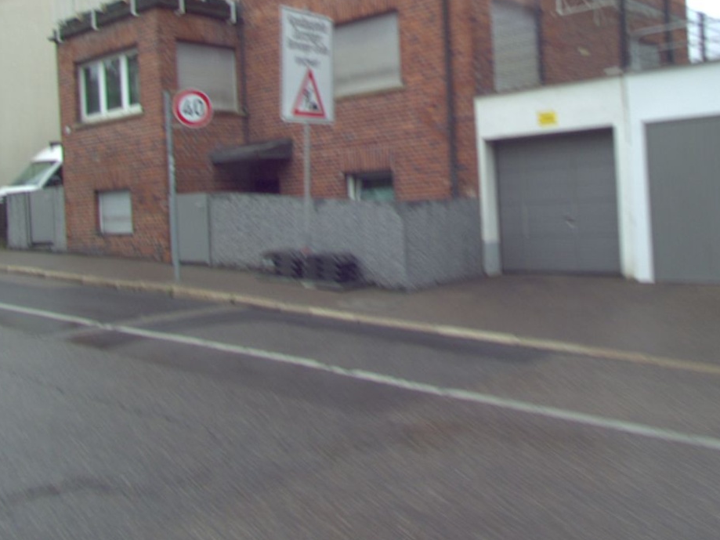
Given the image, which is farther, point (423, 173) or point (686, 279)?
point (423, 173)

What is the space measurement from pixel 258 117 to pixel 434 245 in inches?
233

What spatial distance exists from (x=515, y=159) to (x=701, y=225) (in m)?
3.16

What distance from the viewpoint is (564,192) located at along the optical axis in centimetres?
1175

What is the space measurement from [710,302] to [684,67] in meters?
3.08

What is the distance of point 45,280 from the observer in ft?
46.1

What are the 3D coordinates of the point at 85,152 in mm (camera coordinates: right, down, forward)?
(-5777, -2416, 16448)

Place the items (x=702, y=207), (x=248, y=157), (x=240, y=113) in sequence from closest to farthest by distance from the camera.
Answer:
1. (x=702, y=207)
2. (x=248, y=157)
3. (x=240, y=113)

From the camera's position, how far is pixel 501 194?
1250 centimetres

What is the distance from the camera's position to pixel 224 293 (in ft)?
36.8

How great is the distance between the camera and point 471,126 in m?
12.3

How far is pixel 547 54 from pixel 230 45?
20.9 ft

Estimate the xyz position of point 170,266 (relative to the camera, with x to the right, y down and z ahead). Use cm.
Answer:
(-348, -8, 1454)

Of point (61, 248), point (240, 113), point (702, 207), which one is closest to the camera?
point (702, 207)

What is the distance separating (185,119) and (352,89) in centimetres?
335

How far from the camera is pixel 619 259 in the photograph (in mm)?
11292

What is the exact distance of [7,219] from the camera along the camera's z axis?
19.3m

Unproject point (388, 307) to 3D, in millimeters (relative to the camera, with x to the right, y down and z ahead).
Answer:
(380, 463, 10104)

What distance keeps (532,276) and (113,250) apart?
8.62 metres

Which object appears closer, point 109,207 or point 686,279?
point 686,279

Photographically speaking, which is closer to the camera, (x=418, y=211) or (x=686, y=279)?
(x=686, y=279)

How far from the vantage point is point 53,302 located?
37.7 ft

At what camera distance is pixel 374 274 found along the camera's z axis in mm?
11349
